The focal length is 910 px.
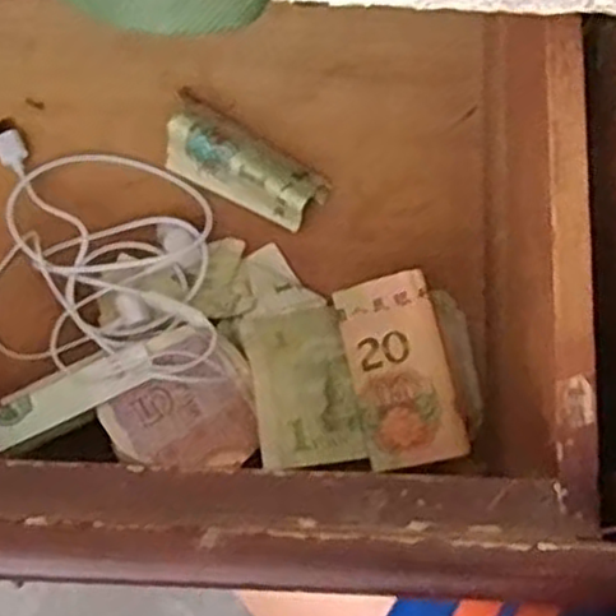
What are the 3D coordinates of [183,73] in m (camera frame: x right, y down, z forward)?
(-0.054, -0.101, 0.390)

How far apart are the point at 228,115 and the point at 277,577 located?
215mm

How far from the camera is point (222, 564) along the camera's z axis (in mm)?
235

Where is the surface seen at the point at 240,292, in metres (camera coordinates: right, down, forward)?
(-0.027, -0.006, 0.364)

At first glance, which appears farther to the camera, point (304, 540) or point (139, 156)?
point (139, 156)

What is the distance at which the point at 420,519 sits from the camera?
0.812 feet

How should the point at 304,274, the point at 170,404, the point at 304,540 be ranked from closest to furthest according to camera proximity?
1. the point at 304,540
2. the point at 170,404
3. the point at 304,274

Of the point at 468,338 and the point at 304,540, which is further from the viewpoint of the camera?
the point at 468,338

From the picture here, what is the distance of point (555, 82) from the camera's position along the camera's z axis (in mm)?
275

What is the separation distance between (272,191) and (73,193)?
0.276 feet

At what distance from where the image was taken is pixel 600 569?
0.232 meters

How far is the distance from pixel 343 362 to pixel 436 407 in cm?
4.1

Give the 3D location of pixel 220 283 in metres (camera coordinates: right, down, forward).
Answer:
(-0.035, -0.010, 0.366)

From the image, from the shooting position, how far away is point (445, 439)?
13.03 inches

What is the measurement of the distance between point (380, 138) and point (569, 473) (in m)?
0.184

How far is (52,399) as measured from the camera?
1.057 feet

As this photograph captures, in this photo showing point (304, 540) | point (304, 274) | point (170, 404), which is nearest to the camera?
point (304, 540)

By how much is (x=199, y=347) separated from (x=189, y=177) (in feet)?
0.270

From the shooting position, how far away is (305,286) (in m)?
0.369

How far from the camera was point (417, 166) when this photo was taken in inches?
15.02

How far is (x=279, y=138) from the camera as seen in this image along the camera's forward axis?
0.385 m

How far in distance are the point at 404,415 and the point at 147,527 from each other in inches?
5.04

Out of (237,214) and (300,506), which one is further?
(237,214)
